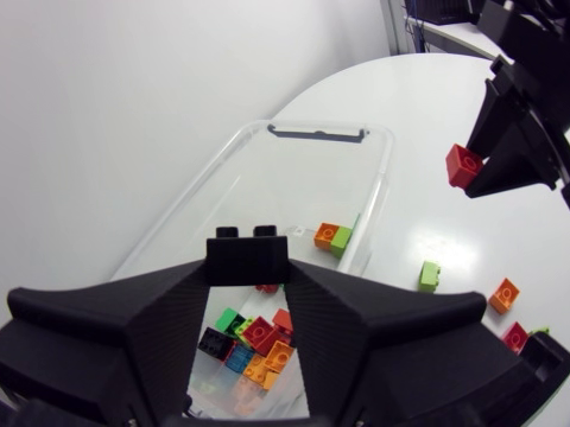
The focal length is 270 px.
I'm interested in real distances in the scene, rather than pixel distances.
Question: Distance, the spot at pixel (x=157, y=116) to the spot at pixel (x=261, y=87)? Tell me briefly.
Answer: ~297 mm

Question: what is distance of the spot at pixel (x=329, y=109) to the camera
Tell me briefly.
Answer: The spot at pixel (x=329, y=109) sits about 621 mm away.

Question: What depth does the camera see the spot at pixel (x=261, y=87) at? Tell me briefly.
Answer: The camera is 629 mm from the spot at pixel (x=261, y=87).

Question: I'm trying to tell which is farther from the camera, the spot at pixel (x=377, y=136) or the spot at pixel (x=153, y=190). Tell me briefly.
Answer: The spot at pixel (x=153, y=190) is further away.

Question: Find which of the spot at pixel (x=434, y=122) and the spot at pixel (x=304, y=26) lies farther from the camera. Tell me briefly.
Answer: Farther: the spot at pixel (x=304, y=26)

